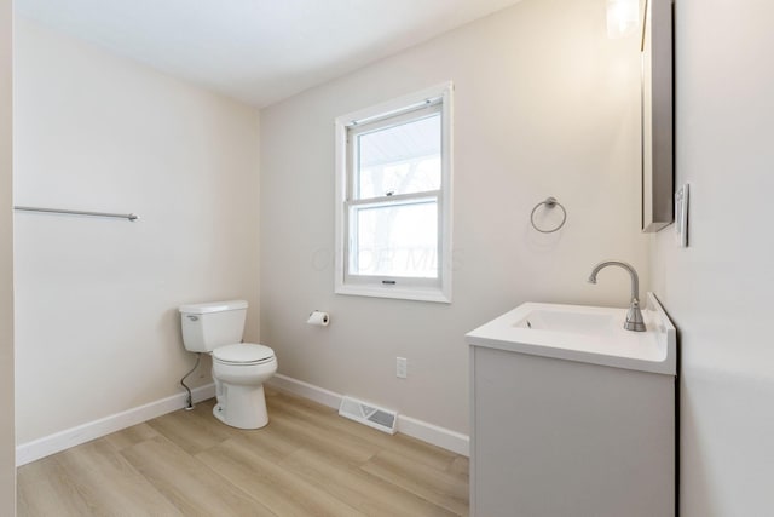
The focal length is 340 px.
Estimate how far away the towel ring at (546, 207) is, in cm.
161.0
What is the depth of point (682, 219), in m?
0.73
